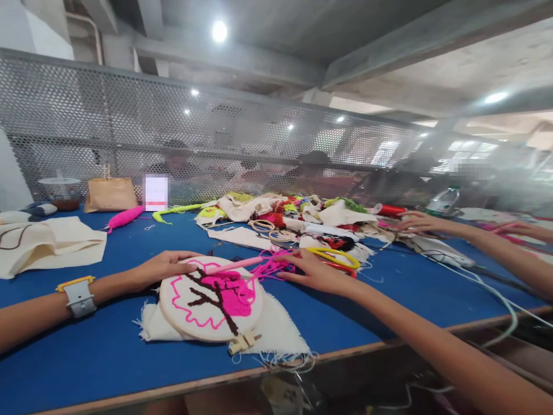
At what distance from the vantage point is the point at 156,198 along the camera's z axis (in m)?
0.540

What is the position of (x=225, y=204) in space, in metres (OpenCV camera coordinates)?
(-0.174, -0.015, 0.623)

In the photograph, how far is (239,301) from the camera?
0.261 meters

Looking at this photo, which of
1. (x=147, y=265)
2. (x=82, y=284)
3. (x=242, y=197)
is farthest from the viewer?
(x=242, y=197)

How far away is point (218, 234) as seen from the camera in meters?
0.490

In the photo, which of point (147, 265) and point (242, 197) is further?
point (242, 197)

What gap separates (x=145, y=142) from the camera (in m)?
3.208

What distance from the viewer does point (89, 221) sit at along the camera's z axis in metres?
0.404

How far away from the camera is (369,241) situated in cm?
70.3

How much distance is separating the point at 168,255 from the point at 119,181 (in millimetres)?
435

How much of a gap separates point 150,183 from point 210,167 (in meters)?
0.619

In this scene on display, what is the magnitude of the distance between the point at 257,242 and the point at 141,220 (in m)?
0.356

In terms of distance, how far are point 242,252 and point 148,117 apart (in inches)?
156.73

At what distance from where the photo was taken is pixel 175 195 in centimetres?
66.0

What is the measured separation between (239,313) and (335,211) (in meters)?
0.549

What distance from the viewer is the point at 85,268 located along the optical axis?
0.240m

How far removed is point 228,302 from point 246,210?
1.277 feet

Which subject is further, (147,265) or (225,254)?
(225,254)

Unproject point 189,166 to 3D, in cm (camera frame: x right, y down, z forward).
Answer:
(-53.3, -35.2, 106.2)

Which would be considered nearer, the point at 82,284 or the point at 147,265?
the point at 82,284

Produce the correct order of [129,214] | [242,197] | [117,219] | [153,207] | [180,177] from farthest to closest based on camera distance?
[180,177]
[242,197]
[153,207]
[129,214]
[117,219]

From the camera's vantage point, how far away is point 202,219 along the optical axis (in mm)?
546

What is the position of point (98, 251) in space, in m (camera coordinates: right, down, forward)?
(-0.358, 0.120, 0.286)
